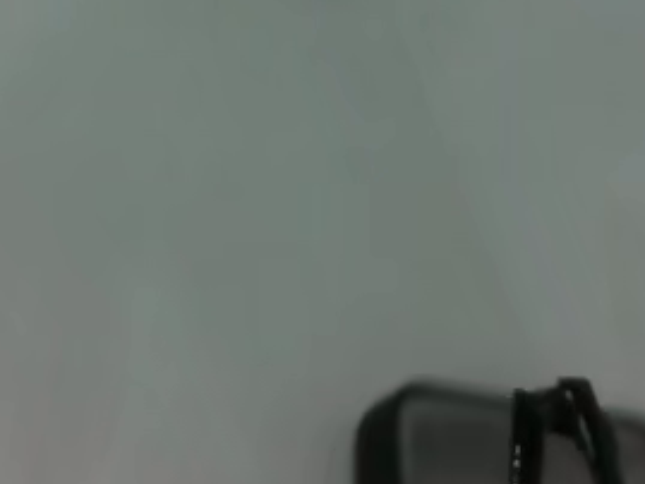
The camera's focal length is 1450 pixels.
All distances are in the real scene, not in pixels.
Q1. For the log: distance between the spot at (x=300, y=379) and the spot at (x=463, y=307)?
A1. That's roughly 3.7cm.

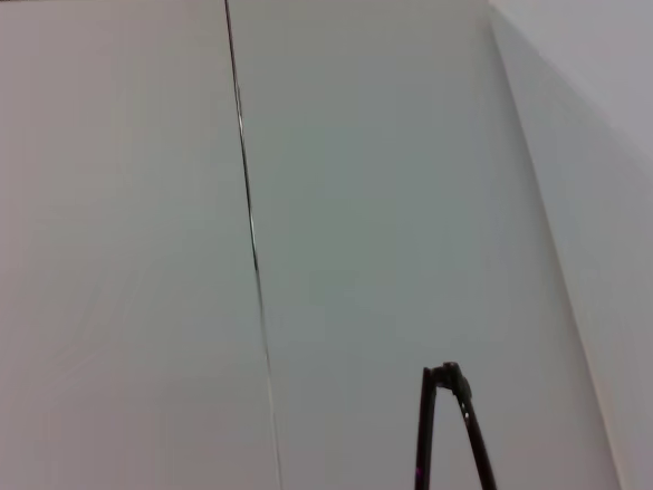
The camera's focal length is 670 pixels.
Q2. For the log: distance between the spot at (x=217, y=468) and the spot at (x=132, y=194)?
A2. That's roughly 31.1cm.

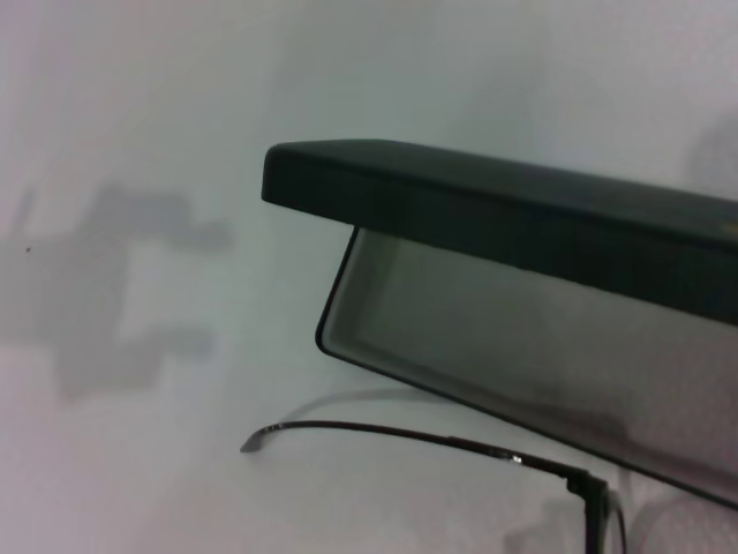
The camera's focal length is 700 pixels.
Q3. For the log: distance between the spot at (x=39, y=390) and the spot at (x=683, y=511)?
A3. That's roughly 23.6cm.

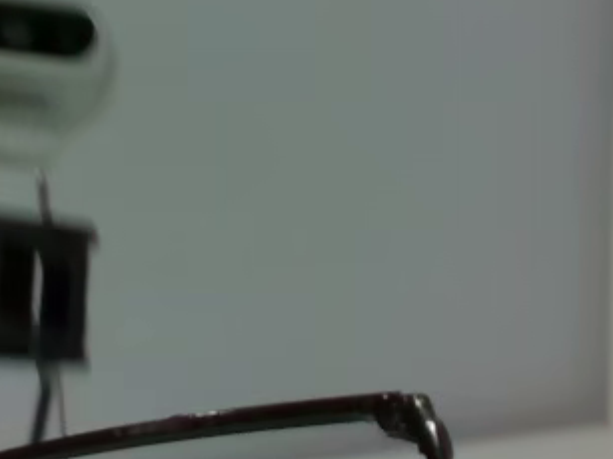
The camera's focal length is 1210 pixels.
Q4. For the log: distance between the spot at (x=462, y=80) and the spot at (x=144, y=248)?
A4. That's roughly 23.0cm.

